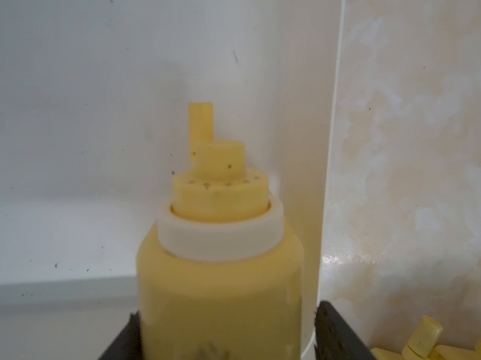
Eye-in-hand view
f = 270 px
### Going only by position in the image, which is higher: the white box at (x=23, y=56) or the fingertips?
the white box at (x=23, y=56)

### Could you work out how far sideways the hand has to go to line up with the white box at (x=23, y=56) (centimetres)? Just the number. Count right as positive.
-9.3

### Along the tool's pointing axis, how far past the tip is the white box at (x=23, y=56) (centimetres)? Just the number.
6.2

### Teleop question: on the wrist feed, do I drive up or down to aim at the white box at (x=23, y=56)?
up

